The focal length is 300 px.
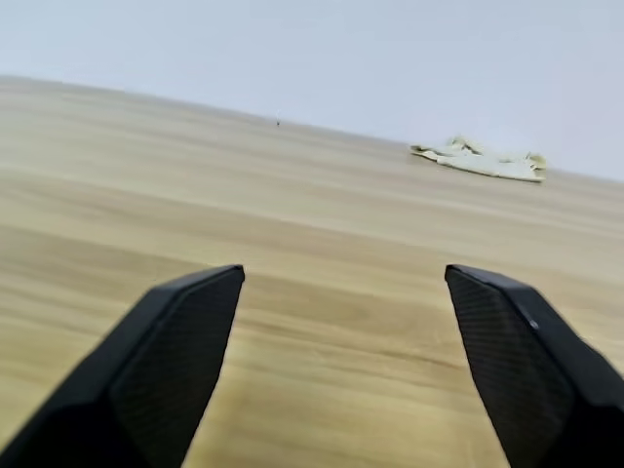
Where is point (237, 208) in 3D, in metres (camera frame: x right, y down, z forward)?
(-0.068, -0.037, 0.258)

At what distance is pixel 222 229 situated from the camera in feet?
0.732

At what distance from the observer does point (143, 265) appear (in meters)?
0.174

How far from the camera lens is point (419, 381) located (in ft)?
0.414

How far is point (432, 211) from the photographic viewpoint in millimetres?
323

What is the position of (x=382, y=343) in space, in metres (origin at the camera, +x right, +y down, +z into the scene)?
(0.032, 0.045, 0.143)

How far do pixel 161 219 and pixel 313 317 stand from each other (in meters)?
0.147

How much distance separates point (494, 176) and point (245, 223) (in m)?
0.459

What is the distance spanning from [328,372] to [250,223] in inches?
5.78

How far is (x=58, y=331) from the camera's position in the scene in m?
0.128

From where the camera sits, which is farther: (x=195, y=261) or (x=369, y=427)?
(x=195, y=261)

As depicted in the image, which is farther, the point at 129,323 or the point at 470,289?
the point at 470,289

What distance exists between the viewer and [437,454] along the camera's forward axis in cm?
10.2

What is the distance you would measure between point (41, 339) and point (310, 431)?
118 mm

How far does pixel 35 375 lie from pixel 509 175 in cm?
61.0

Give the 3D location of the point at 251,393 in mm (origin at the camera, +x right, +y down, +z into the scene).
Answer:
(-25, 55, 113)

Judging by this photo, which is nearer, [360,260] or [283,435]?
[283,435]

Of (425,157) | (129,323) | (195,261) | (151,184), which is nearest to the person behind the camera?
(129,323)

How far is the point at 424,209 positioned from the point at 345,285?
188mm

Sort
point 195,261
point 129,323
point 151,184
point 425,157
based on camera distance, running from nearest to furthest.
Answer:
point 129,323
point 195,261
point 151,184
point 425,157

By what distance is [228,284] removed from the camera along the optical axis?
0.296ft

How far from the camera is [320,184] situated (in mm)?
341

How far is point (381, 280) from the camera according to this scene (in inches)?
7.59
